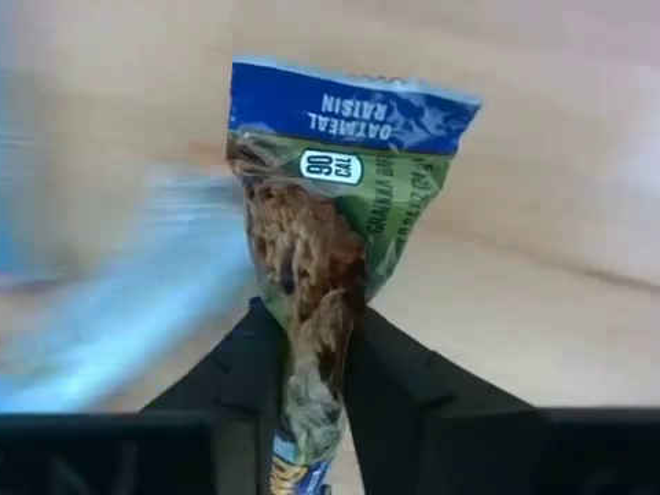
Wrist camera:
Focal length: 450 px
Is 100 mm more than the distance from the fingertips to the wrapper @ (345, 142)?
yes
